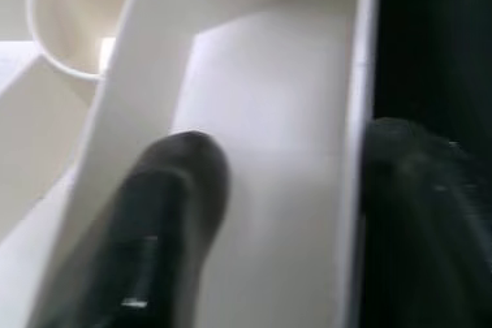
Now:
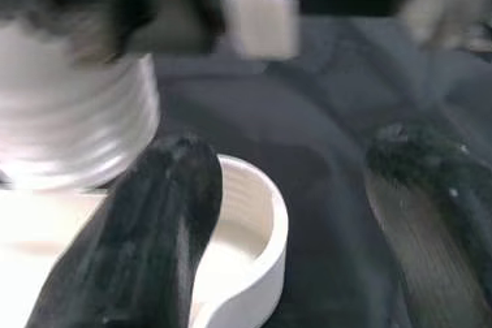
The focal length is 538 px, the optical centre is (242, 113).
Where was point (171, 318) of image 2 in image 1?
on the gripper
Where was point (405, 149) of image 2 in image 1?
on the gripper
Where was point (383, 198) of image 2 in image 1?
on the gripper
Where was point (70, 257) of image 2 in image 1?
on the gripper
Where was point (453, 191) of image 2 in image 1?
on the gripper
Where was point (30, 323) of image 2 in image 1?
on the gripper
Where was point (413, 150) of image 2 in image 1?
on the gripper
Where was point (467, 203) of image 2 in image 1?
on the gripper
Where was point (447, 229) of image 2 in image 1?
on the gripper
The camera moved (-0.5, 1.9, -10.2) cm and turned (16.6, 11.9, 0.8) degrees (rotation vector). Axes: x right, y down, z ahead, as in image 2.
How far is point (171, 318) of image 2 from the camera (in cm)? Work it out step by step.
In image 1: it moves with the camera, so can't triangulate
Depth by eye ≈ 6.3 cm
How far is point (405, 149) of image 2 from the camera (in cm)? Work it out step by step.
In image 1: it moves with the camera, so can't triangulate
Depth by eye ≈ 8.4 cm
